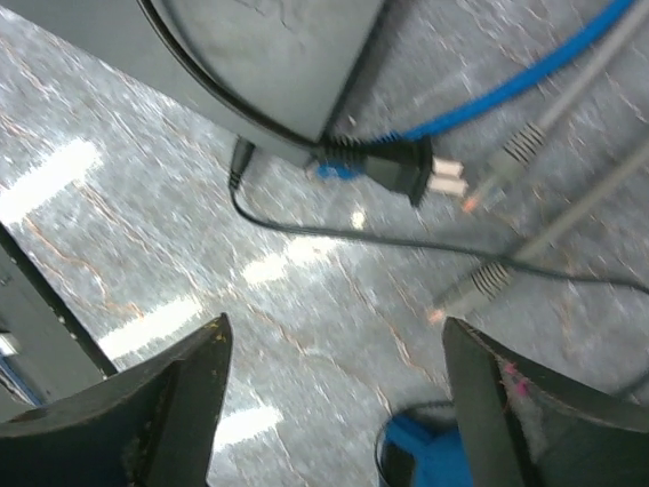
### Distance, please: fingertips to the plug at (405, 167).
About 6.5cm.

